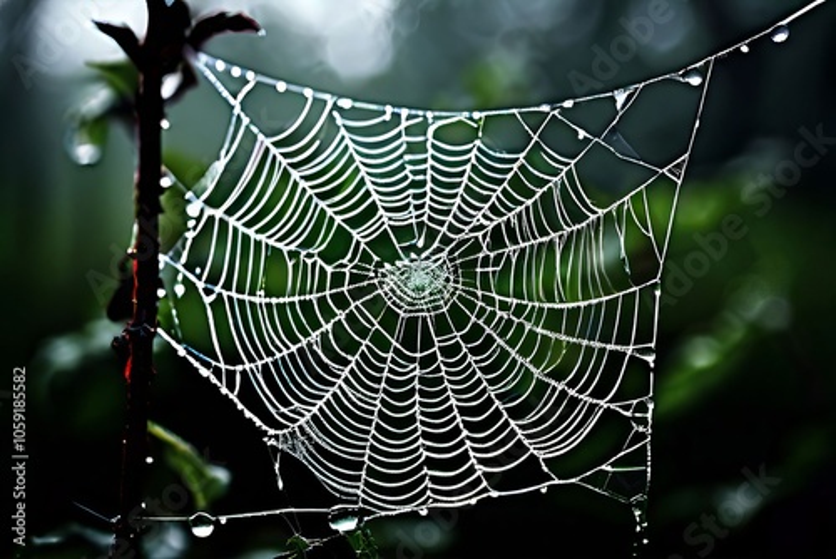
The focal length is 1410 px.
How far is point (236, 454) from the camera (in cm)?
46.2
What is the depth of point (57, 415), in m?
0.472
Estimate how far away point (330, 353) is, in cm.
50.0
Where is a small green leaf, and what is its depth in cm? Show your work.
Position in the image: (193, 467)
Endpoints: (149, 422), (219, 496)
Span in pixels = √((219 − 149)² + (496 − 422)²) = 102 px
Physical span ≈ 2.5 cm
Distance from the camera = focal length × physical span ÷ span in pixels = 1410 × 2.5 ÷ 102 = 34.6 cm
